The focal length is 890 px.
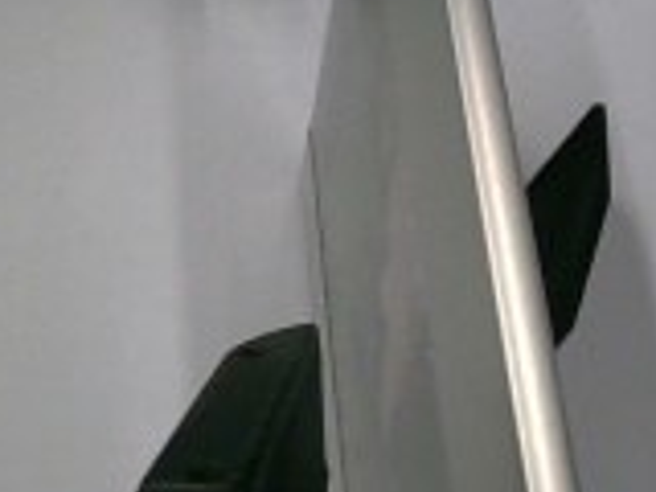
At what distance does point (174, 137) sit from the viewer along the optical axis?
11.46 inches

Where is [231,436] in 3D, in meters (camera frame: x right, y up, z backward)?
(-0.008, -0.016, -0.077)

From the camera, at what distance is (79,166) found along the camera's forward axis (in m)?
0.291

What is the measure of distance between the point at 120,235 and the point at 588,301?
140 millimetres

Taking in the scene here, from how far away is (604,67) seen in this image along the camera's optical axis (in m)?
0.284

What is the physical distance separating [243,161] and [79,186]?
50 millimetres

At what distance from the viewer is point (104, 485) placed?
0.815ft

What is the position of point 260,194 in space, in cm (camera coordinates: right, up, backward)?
(-1.9, 1.5, -28.0)

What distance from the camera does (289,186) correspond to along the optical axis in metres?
0.280

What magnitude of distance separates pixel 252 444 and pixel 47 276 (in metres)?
0.216

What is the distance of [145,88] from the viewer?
0.300 meters

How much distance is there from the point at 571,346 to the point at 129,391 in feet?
0.414

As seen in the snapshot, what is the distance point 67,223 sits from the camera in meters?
0.283

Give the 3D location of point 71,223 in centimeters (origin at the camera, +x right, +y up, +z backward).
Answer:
(-7.6, 0.6, -28.3)

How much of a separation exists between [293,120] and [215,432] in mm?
218

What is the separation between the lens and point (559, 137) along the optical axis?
27.5 cm

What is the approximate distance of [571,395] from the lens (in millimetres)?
241

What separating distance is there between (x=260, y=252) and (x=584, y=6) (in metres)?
0.135
